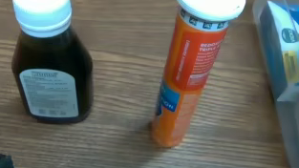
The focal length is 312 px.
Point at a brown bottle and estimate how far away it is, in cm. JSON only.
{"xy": [53, 67], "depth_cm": 18.9}
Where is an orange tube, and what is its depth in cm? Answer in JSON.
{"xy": [187, 71], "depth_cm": 17.3}
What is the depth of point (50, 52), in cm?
18.2
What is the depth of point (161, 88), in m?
0.20
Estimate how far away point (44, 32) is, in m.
0.17
